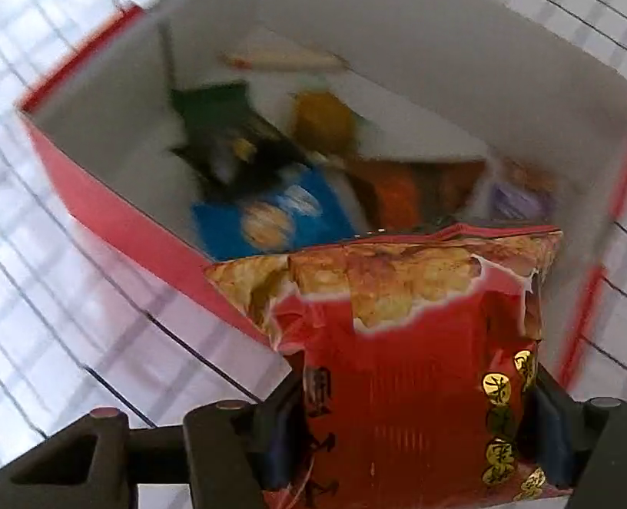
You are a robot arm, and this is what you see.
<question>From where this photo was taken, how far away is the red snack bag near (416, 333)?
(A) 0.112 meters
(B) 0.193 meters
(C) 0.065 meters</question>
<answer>(A) 0.112 meters</answer>
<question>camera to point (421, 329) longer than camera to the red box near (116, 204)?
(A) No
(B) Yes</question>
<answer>(A) No</answer>
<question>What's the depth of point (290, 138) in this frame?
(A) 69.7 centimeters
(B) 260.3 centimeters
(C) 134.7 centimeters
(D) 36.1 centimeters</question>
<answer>(D) 36.1 centimeters</answer>
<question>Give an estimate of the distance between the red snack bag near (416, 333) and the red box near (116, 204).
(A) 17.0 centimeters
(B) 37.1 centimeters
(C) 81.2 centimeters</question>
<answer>(A) 17.0 centimeters</answer>
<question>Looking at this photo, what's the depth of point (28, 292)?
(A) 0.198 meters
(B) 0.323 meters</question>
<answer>(B) 0.323 meters</answer>
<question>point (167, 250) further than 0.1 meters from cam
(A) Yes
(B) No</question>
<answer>(A) Yes</answer>
